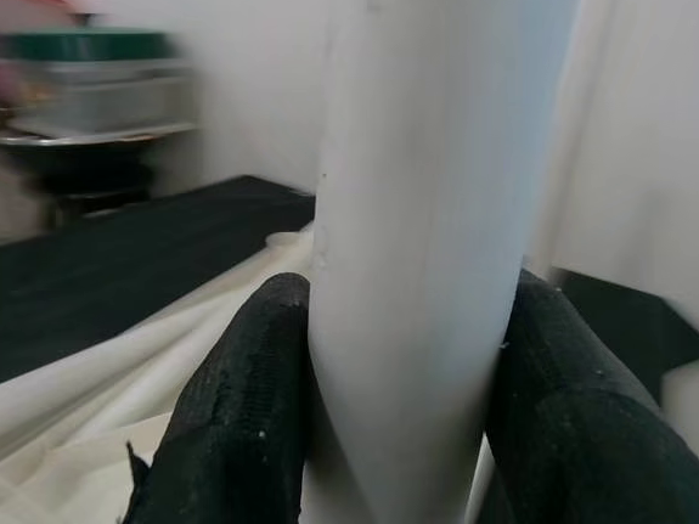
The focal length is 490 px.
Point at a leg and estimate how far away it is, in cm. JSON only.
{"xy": [432, 182], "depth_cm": 5.8}
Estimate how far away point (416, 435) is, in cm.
6.9
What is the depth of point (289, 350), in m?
0.069
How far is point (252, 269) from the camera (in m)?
0.629
